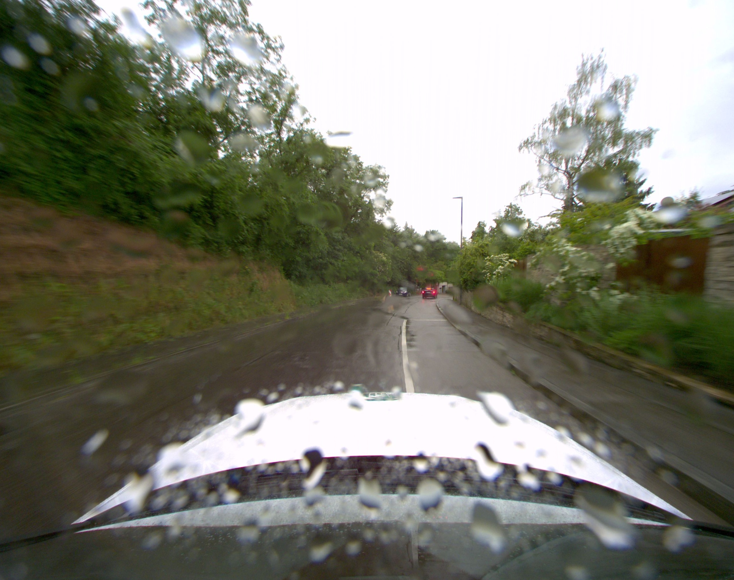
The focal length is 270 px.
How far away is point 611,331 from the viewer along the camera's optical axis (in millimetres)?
5178

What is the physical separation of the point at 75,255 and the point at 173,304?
2.38m

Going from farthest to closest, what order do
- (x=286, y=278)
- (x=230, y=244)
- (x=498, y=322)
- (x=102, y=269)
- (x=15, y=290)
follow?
(x=286, y=278) → (x=230, y=244) → (x=498, y=322) → (x=102, y=269) → (x=15, y=290)

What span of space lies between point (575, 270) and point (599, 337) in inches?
71.8

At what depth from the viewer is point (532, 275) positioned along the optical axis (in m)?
10.7

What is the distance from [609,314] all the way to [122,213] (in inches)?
489

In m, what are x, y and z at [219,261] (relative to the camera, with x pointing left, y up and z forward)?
(6.57, 1.13, 11.86)

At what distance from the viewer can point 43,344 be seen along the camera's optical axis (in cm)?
519

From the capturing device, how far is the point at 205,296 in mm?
9283

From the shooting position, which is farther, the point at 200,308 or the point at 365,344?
the point at 200,308

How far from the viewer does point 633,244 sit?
680cm

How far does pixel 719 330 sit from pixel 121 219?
42.4 ft

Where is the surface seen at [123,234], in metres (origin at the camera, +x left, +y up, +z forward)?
(7.12, 1.52, 7.87)

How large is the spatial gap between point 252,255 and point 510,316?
12492 mm

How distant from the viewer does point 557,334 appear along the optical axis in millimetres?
6301

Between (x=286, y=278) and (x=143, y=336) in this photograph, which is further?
(x=286, y=278)

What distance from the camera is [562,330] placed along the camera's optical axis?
20.8 ft

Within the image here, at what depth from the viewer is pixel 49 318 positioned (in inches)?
210

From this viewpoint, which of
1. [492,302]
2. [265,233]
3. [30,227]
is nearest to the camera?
[30,227]

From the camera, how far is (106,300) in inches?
255

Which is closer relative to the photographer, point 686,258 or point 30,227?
point 686,258

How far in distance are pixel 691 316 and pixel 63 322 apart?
11.0 meters

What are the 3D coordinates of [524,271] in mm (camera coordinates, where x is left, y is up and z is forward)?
(-6947, 746, 12547)
